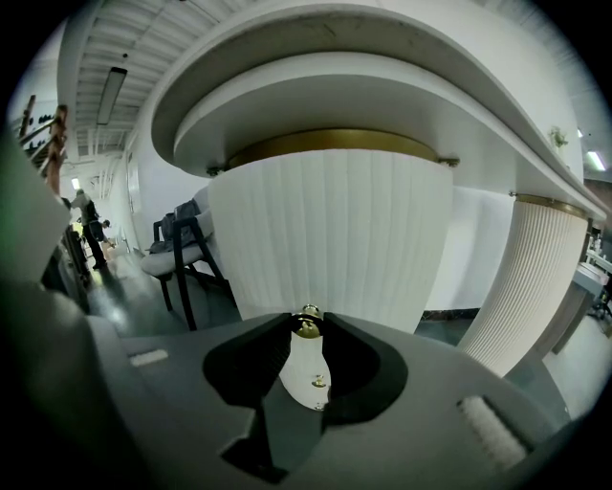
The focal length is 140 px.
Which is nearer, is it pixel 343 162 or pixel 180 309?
pixel 343 162

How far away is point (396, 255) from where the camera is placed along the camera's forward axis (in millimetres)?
94

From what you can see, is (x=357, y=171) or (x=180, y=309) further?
(x=180, y=309)

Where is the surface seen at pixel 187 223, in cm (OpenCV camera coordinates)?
(-55.5, -8.8, 55.2)

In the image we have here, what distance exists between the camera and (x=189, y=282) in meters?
1.120

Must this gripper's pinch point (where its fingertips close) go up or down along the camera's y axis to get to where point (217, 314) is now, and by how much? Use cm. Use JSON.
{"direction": "down", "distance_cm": 42.9}

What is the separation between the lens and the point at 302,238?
97mm

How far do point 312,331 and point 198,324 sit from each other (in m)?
1.031

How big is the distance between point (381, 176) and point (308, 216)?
5.2 centimetres

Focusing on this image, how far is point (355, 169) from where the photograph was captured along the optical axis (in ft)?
0.256

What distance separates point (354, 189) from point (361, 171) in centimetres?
1.2

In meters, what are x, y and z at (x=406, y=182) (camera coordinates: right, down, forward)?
(0.063, -0.038, 0.077)

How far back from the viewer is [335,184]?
0.271 feet

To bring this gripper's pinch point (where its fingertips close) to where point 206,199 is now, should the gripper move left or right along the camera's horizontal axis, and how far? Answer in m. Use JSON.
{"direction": "left", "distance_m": 0.661}

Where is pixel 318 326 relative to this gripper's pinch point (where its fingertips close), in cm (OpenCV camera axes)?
(1.5, 0.9, -1.0)

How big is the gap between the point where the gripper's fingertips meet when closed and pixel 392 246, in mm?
84

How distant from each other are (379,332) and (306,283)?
2.28 inches

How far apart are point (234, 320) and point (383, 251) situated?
985mm

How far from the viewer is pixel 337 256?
0.097 m

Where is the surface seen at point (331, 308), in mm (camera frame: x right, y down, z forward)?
(19, 52, 106)

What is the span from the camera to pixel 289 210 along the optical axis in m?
0.093

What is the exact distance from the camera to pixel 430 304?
62.5cm

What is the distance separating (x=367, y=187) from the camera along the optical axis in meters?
0.080

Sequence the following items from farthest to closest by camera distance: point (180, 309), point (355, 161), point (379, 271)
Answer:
point (180, 309), point (379, 271), point (355, 161)

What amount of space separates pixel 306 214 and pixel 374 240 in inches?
1.91

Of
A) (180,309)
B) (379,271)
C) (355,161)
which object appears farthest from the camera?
(180,309)
